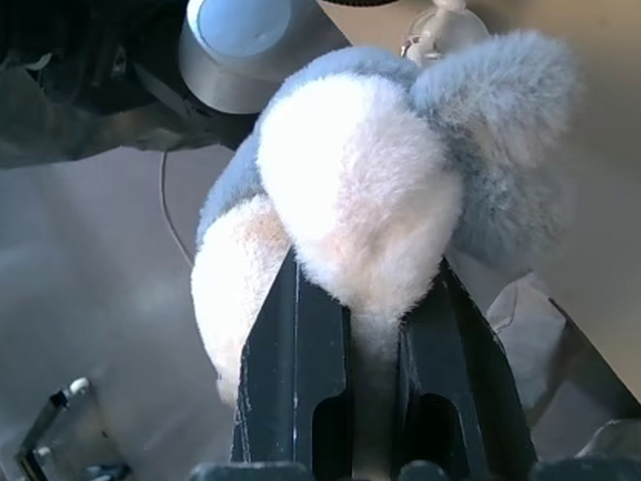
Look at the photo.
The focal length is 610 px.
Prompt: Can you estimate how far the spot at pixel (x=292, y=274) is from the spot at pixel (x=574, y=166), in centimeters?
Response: 7.4 cm.

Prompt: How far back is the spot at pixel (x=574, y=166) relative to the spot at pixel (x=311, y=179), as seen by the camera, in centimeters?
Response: 4.0 cm.

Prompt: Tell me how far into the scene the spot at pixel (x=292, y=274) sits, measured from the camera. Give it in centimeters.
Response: 10.1 cm.

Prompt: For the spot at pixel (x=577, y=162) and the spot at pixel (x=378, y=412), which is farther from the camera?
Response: The spot at pixel (x=577, y=162).

